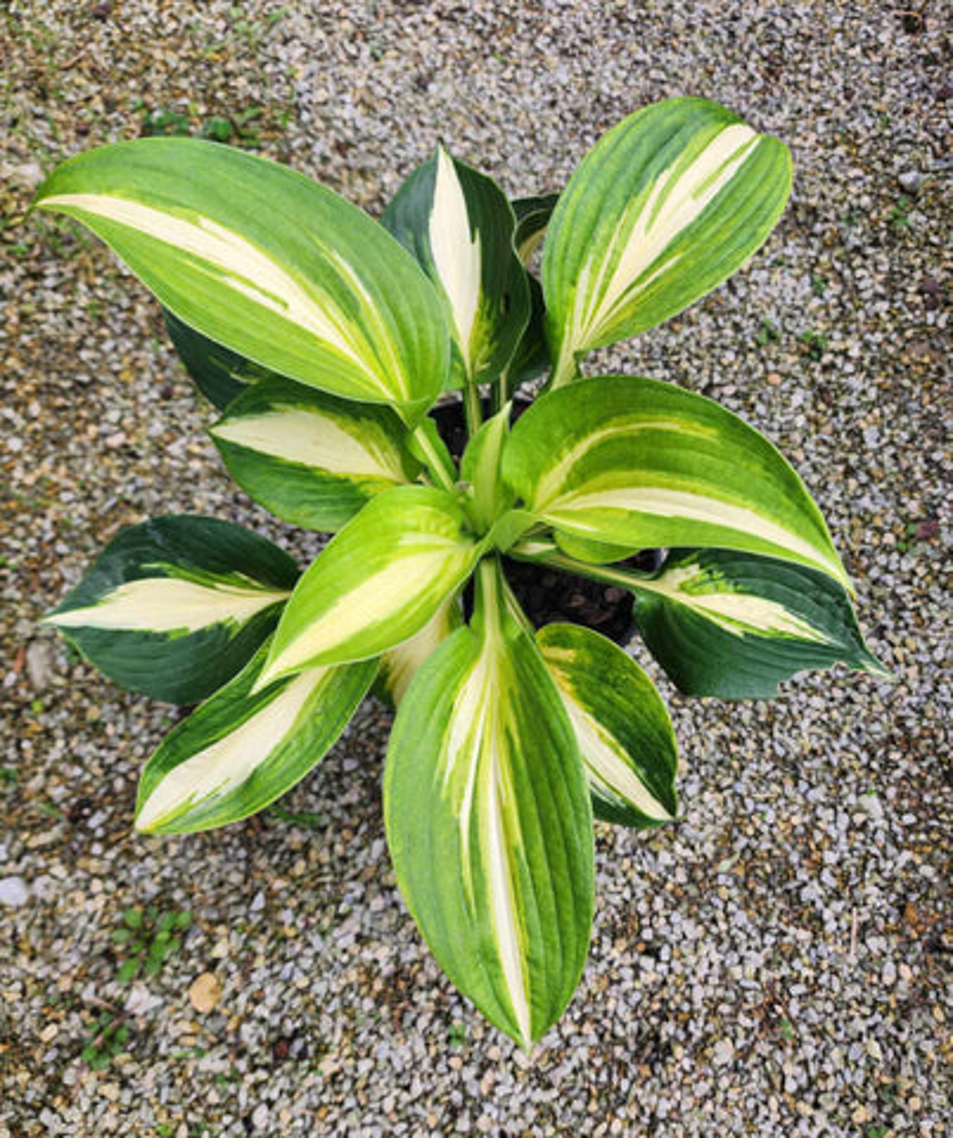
> The green leaf @ (494,823) width? Measure in mm.
My estimate is 87 mm.
> Camera distance of the green leaf @ (494,823)? Measure in mm.
Estimated at 579 mm.
> Pick the larger object: the green leaf @ (494,823) or the black plastic pot @ (551,582).
That would be the green leaf.
> Along the viewing direction, how far away is the black plastic pot @ (551,582)? Measure in mm.
752 mm, roughly.
